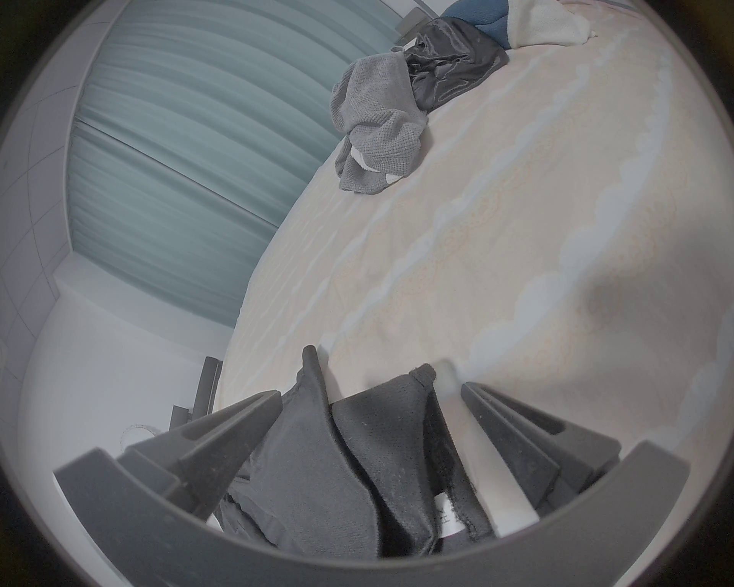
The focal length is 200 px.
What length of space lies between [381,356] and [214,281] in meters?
2.250

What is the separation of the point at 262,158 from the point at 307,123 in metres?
0.370

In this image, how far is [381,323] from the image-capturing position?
0.129 m

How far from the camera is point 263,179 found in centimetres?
115.6

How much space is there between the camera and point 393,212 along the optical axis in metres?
0.172

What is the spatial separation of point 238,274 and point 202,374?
119.5 centimetres

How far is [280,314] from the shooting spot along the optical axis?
320mm

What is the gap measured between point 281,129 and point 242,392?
4.601 feet

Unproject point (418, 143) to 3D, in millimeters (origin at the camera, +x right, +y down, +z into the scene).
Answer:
(50, -145, 159)

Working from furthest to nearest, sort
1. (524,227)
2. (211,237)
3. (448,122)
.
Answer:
(211,237) > (448,122) > (524,227)

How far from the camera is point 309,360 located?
0.158 meters

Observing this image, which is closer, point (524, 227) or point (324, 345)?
point (524, 227)

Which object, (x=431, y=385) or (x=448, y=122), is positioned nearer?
(x=431, y=385)

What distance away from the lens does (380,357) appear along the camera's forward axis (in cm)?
11.8

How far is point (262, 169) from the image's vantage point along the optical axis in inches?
43.53

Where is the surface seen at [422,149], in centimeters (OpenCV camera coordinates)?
(6.0, -15.5, 17.9)

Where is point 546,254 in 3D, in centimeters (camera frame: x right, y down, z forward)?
(7.9, -1.7, 6.7)

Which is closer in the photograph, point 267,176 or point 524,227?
point 524,227

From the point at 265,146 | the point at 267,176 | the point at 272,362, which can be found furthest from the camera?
the point at 267,176

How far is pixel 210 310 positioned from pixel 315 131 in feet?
7.280

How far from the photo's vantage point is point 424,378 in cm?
8.7

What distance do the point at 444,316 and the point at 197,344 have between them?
274.1cm

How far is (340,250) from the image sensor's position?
224mm
